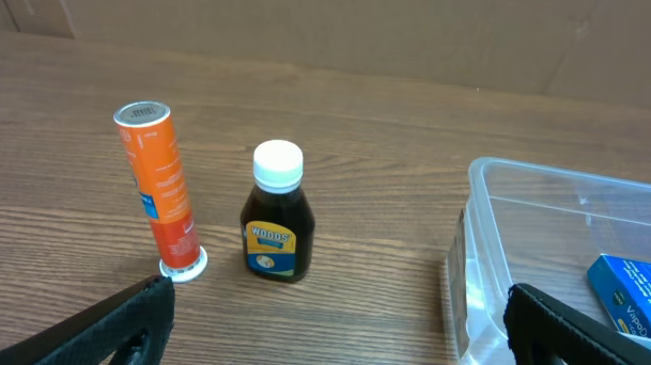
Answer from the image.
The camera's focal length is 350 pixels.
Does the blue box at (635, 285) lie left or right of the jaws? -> That's right.
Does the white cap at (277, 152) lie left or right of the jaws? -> That's left.
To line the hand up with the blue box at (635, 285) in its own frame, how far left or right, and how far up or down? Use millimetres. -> Go 224 mm to the right and 117 mm down.
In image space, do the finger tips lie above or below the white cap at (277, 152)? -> The finger tips appear below the white cap at (277, 152) in the image.
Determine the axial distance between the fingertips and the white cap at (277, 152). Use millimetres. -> Close to 122 mm.
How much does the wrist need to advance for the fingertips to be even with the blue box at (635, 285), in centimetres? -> The blue box at (635, 285): 12.5 cm.
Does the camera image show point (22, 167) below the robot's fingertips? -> No.
